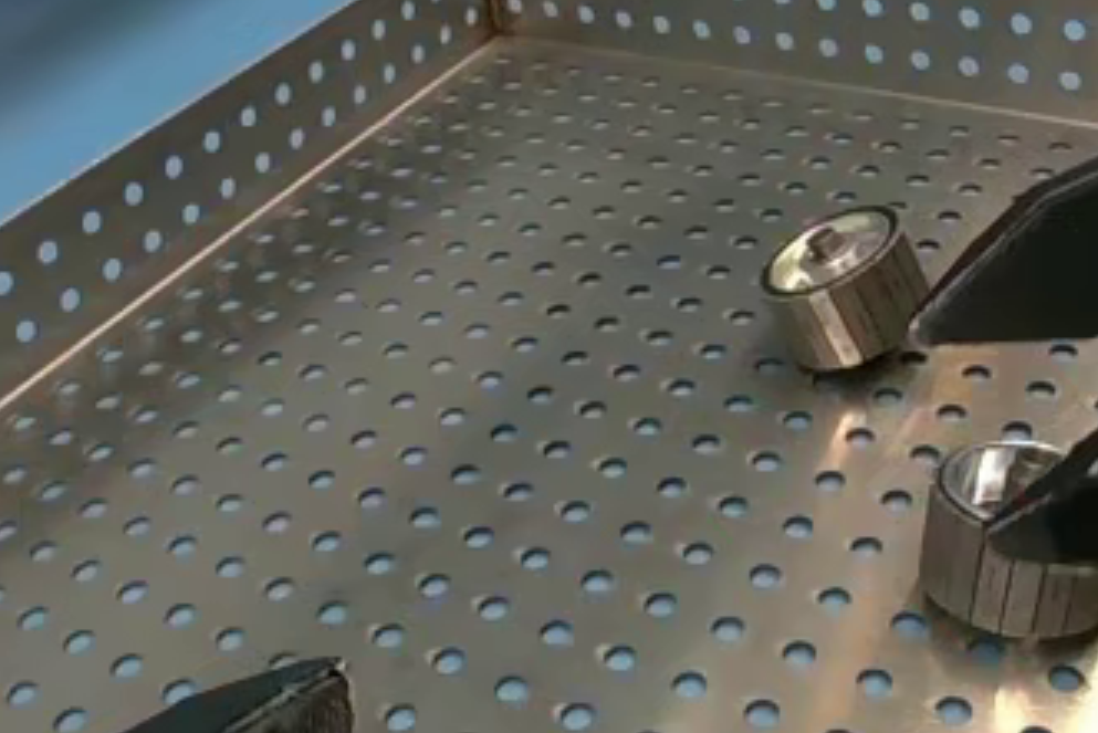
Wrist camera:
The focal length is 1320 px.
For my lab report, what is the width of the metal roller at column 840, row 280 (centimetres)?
3.2 cm.
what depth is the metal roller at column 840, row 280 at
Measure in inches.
11.1 in.
